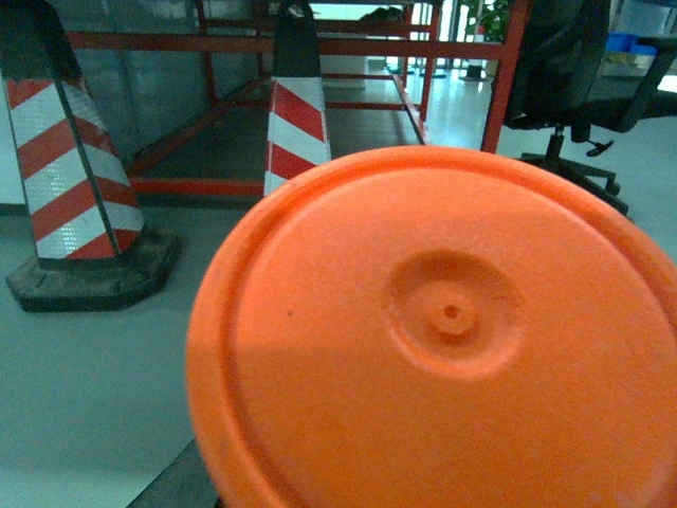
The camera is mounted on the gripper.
Query: At what distance from the camera does the orange disc at pixel (445, 340) appear?
Result: 7.4 centimetres.
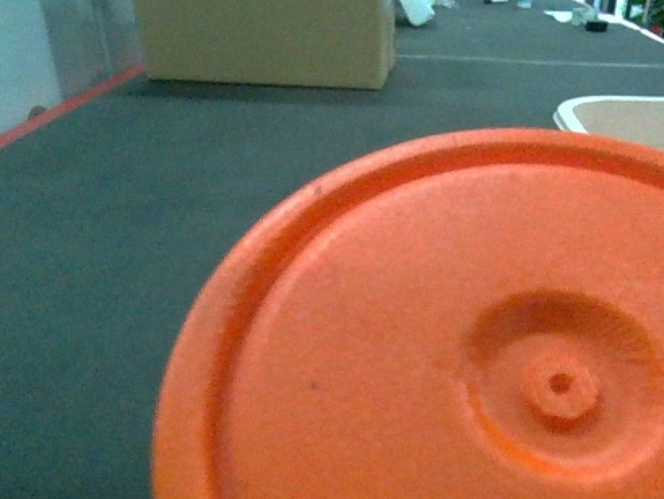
Query: At what distance from the camera does the surface at (213, 413) appear?
Result: 7.2 centimetres.
